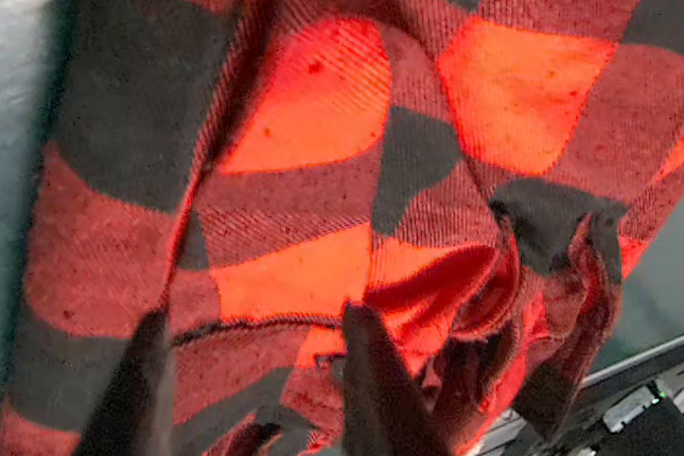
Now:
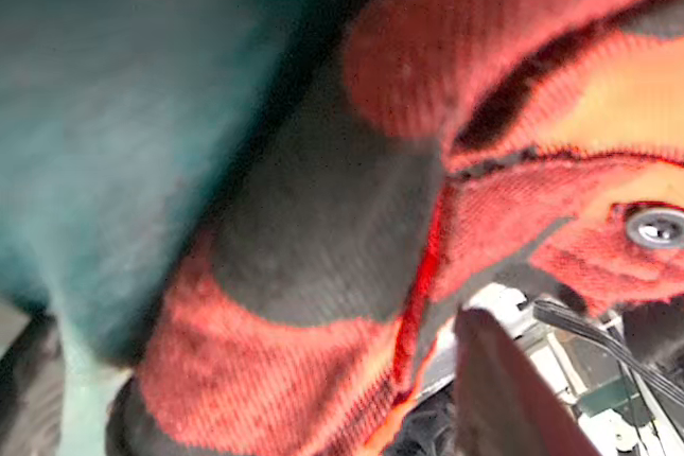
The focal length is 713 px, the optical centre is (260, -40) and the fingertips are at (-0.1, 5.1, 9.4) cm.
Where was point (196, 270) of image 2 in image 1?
[7, 410]
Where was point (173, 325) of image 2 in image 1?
[5, 448]
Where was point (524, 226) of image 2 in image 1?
[234, 374]
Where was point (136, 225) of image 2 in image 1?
out of view
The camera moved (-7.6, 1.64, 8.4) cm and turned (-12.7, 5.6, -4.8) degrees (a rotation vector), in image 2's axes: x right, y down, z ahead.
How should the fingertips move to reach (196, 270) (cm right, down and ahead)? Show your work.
Same point in image 1: (7, 410)
Lens distortion: small
Corrected for the turn = (7, 410) rotated by (12.7, -5.6, 4.8) degrees = (-72, 203)
Shift in x = -72 - 196 = -268 px
Pixels from centre = -72 - 260 = -332 px
Depth = (focal length × move right - pixels from centre × move ahead) / shift = (713 × (-7.6) - (-332) × 8.4) / (-268) = (-5418.8 - (-2788.8)) / (-268) = -2630 / (-268) = 9.8 cm
Right of the camera ≈ -0.9 cm
Down from the camera ≈ 4.0 cm
Offset = (right, down, depth) - fingertips = (-0.9, 4.0, 9.8) - (-0.1, 5.1, 9.4) = (-0.8, -1.1, 0.4) cm
Between the fingers? maybe
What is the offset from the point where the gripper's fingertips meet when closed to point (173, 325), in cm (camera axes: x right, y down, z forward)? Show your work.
Same point in image 1: (5, 448)
Lens distortion: small
Corrected for the turn = (5, 448) rotated by (12.7, -5.6, 4.8) degrees = (-74, 235)
Shift in x = -74 - 173 = -247 px
Pixels from centre = -74 - 260 = -334 px
Depth = (focal length × move right - pixels from centre × move ahead) / shift = (713 × (-7.6) - (-334) × 8.4) / (-247) = (-5418.8 - (-2805.6)) / (-247) = -2613.2 / (-247) = 10.6 cm
Right of the camera ≈ -1.3 cm
Down from the camera ≈ 5.1 cm
Offset = (right, down, depth) - fingertips = (-1.3, 5.1, 10.6) - (-0.1, 5.1, 9.4) = (-1.2, 0.0, 1.2) cm
Between the fingers? maybe
